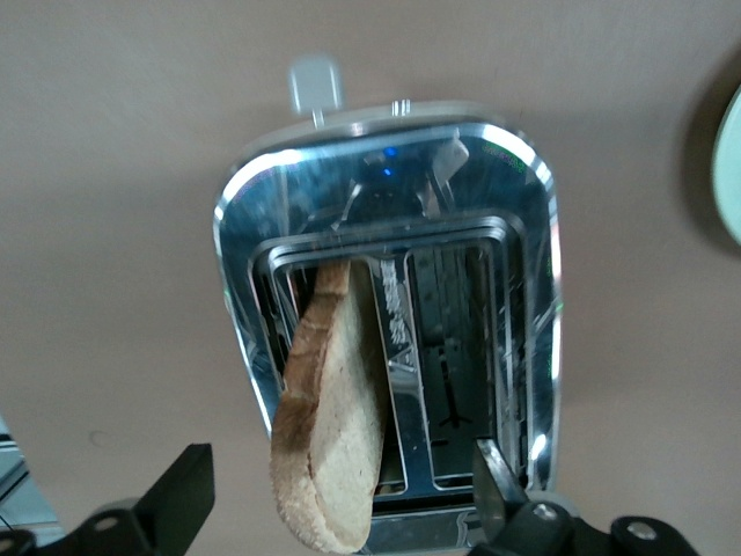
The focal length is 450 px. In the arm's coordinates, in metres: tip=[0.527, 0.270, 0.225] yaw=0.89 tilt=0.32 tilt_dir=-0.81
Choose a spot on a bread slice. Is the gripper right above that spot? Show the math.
Bread slice: pixel (330, 416)
Spot straight below the gripper: (356, 368)
Gap right in the image ≈ -0.009 m
Gap up in the image ≈ -0.003 m
Image right, in the arm's axes = (cos(yaw), sin(yaw)) = (cos(0.89), sin(0.89)) = (0.629, 0.777)
Image up, in the arm's axes = (-sin(yaw), cos(yaw)) = (-0.777, 0.629)
Move = gap right · image right + gap up · image up = -0.009 · (0.629, 0.777) + (-0.003) · (-0.777, 0.629) = (-0.003, -0.009) m
Target = tip + move = (0.527, 0.270) + (-0.003, -0.009) = (0.524, 0.261) m
Distance to move = √((-0.003)² + (-0.009)²) = 0.009 m
Lined up (within 0.02 m)? 0.009 < 0.02, so yes
